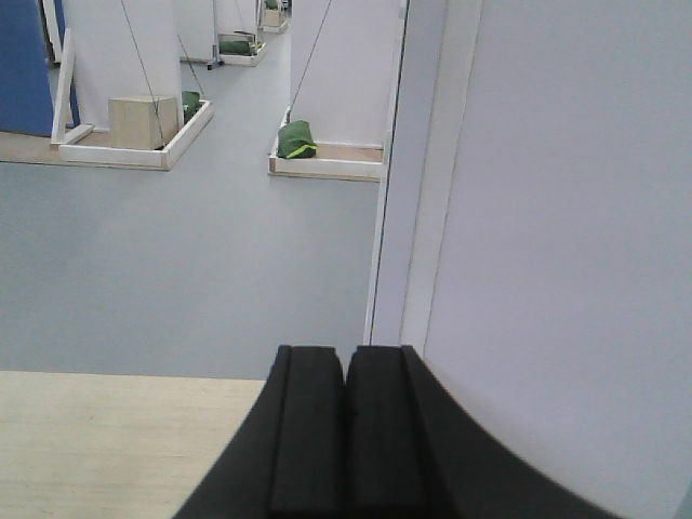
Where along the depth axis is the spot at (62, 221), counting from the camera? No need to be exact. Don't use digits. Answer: two hundred fourteen centimetres
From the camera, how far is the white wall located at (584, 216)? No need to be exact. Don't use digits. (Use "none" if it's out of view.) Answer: fifty-five centimetres
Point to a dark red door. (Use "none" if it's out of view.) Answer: none
